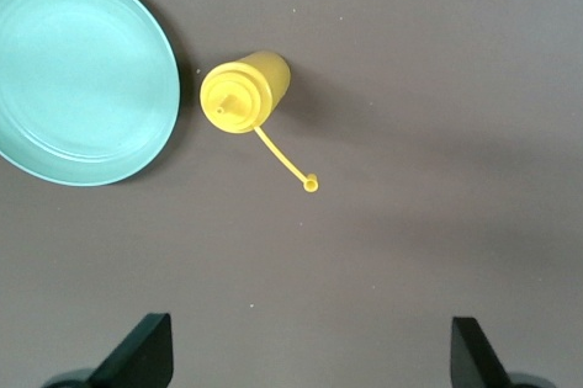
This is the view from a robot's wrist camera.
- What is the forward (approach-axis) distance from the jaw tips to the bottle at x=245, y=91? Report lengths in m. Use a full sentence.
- Depth-wise, along the approach, the bottle at x=245, y=91 lies in front of the fingers by 0.150 m.
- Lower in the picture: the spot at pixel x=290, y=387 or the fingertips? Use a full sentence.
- In the picture, the spot at pixel x=290, y=387 appears lower than the fingertips.
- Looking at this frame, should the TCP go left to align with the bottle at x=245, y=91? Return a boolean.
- True
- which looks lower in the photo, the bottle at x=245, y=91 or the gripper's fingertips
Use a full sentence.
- In the photo, the gripper's fingertips appear lower than the bottle at x=245, y=91.
